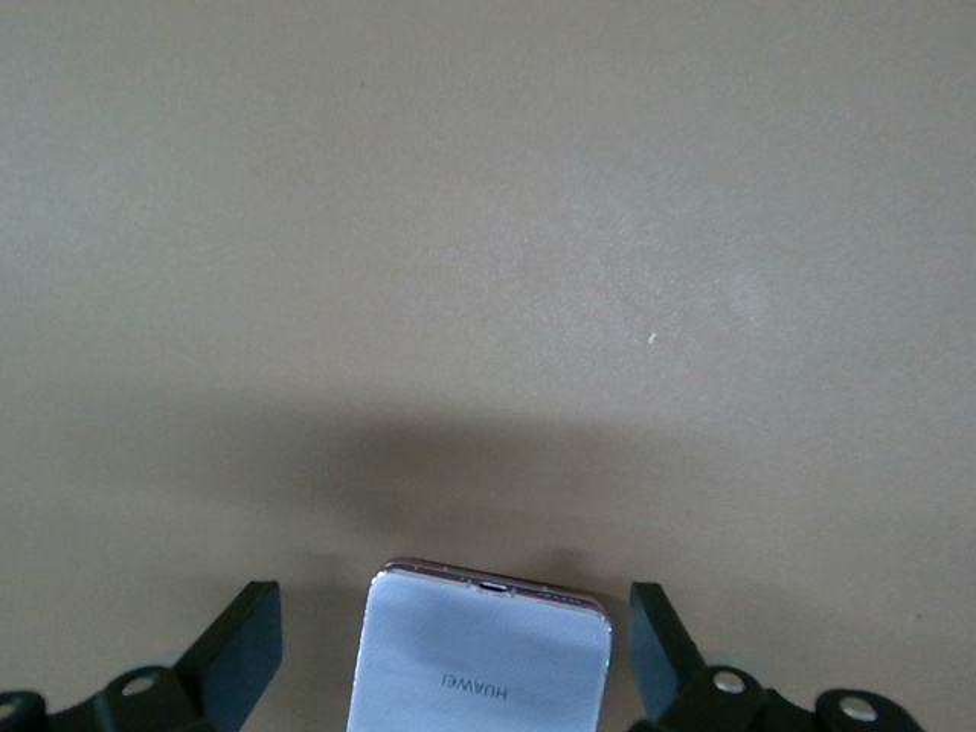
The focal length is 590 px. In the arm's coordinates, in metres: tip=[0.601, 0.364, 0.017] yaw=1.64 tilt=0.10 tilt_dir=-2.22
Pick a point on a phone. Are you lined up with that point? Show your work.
Phone: pixel (465, 648)
Where the gripper would land: (460, 582)
Gap right in the image ≈ 0.002 m
Gap up in the image ≈ -0.019 m
Image right, in the arm's axes = (cos(yaw), sin(yaw)) = (cos(1.64), sin(1.64)) = (-0.069, 0.998)
Image up, in the arm's axes = (-sin(yaw), cos(yaw)) = (-0.998, -0.069)
Move = gap right * image right + gap up * image up = 0.002 * (-0.069, 0.998) + (-0.019) * (-0.998, -0.069) = (0.019, 0.003) m
Goal = tip + move = (0.601, 0.364) + (0.019, 0.003) = (0.620, 0.367) m
Length of the move = sqrt(0.019^2 + 0.003^2) = 0.019 m
Lined up (within 0.02 m)? 0.019 < 0.02, so yes
